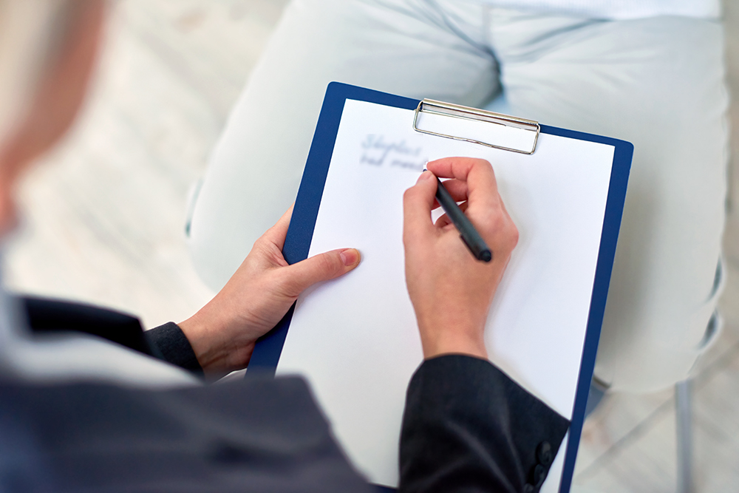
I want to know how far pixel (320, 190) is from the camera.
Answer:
0.472 m
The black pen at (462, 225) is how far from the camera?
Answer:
0.423 m
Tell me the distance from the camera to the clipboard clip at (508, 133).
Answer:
0.474 m
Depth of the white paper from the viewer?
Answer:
0.447 m
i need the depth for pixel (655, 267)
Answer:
0.489 m
